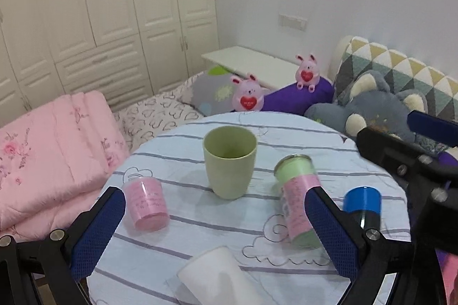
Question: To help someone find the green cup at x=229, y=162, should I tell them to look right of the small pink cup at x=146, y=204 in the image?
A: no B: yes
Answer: B

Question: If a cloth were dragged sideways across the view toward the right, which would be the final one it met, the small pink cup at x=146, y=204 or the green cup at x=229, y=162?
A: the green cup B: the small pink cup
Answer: A

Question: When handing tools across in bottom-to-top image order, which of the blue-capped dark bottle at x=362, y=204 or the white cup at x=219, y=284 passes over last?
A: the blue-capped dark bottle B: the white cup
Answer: A

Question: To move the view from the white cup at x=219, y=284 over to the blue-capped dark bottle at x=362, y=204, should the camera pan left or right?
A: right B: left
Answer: A

